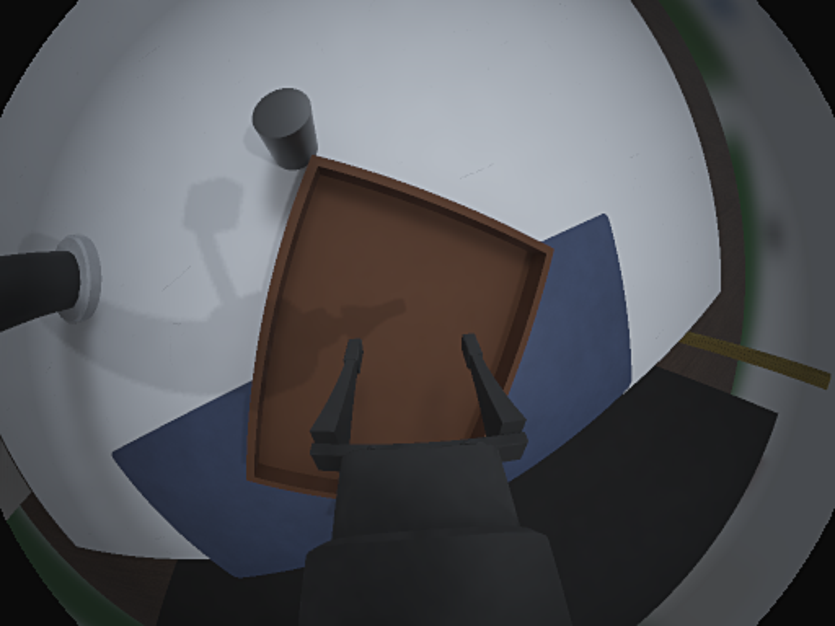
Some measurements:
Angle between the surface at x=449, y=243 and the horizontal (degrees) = 0
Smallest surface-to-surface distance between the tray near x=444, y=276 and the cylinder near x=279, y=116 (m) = 0.004
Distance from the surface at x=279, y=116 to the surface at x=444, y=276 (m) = 0.176
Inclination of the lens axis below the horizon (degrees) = 73
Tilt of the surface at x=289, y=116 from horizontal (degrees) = 0
